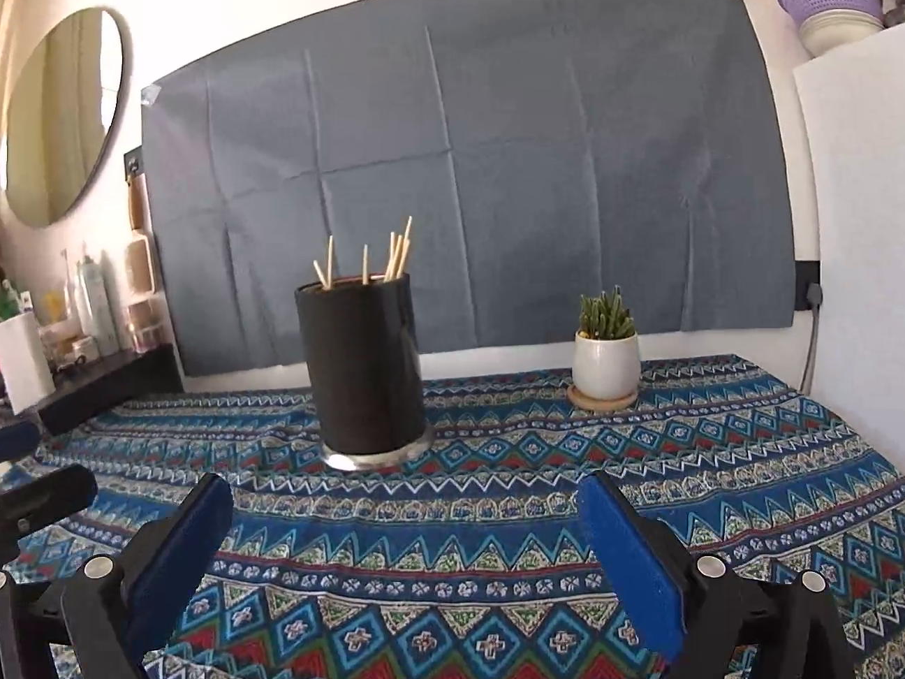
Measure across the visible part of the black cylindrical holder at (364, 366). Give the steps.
Physical size ≈ 9.8 cm
Edges: (310, 379), (418, 364)
Apparent size = √((418 − 310)² + (379 − 364)²) = 109 px
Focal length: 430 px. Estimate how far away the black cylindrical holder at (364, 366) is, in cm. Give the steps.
Distance from the camera = focal length × physical size / apparent size = 430 × 9.8 / 109 = 38.7 cm
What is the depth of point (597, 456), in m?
0.333
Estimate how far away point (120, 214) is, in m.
0.717
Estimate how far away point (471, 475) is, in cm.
33.4
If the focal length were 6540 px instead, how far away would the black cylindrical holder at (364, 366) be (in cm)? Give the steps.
Distance from the camera = focal length × physical size / apparent size = 6540 × 9.8 / 109 = 588.0 cm
